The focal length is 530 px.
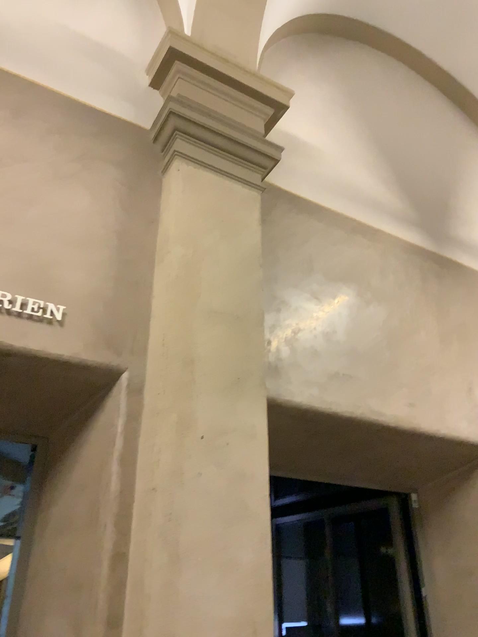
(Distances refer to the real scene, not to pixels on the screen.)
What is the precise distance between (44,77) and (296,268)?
175 centimetres

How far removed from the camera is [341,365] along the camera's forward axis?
3.08m

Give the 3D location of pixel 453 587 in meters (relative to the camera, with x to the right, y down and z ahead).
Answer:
(1.35, 1.73, 3.34)

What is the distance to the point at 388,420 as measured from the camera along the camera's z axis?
10.1ft

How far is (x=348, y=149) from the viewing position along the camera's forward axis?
4.18 metres

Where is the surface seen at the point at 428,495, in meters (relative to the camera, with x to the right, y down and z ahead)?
(1.30, 1.26, 3.64)

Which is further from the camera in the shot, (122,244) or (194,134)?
(194,134)

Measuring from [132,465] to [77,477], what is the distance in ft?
0.88

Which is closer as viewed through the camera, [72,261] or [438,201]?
[72,261]

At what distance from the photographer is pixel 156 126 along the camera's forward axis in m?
2.92

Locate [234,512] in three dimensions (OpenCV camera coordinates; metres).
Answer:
(-0.02, 0.81, 2.14)

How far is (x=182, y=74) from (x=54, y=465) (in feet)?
7.38

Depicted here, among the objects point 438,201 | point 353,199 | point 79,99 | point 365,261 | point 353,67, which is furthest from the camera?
point 353,67

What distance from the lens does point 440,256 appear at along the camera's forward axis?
4.17 meters

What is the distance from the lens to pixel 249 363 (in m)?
2.51

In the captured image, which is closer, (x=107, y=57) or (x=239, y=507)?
(x=239, y=507)

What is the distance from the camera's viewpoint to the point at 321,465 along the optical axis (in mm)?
3309

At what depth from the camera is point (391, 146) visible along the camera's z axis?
178 inches

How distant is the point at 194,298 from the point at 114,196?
73cm

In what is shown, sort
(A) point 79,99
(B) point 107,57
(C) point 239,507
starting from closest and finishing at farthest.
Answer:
(C) point 239,507 < (A) point 79,99 < (B) point 107,57

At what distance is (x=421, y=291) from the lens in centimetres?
386

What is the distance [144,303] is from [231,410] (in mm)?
676

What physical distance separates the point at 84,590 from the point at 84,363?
2.86ft
